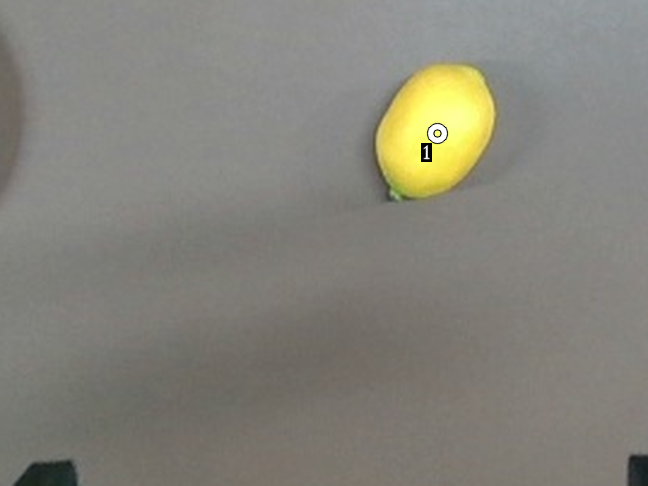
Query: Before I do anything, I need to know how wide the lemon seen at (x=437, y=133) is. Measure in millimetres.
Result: 77
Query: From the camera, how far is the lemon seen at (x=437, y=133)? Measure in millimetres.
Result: 542
